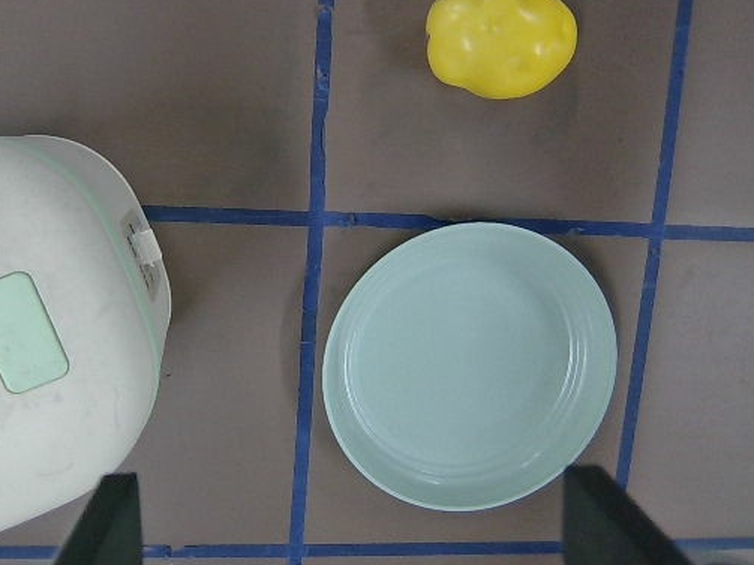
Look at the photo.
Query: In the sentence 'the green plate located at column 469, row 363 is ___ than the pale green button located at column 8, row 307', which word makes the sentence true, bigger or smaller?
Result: bigger
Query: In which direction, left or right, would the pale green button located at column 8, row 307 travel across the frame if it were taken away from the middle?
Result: left
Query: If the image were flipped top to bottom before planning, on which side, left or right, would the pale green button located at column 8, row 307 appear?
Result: left
